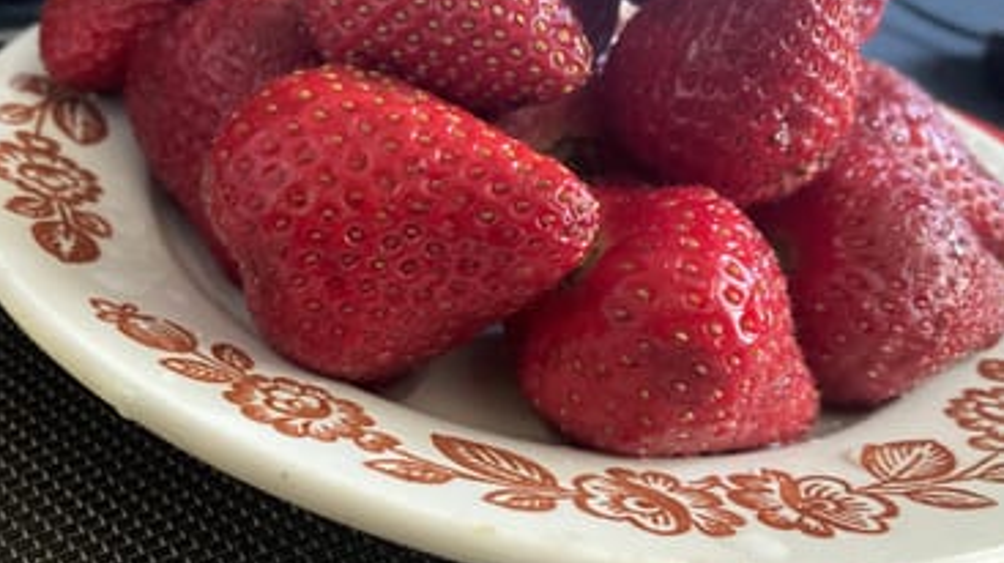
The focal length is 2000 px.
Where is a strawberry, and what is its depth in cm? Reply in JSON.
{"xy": [384, 220], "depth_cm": 19.6}
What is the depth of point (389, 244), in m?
0.20
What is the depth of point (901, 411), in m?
0.21
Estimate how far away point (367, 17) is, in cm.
20.9
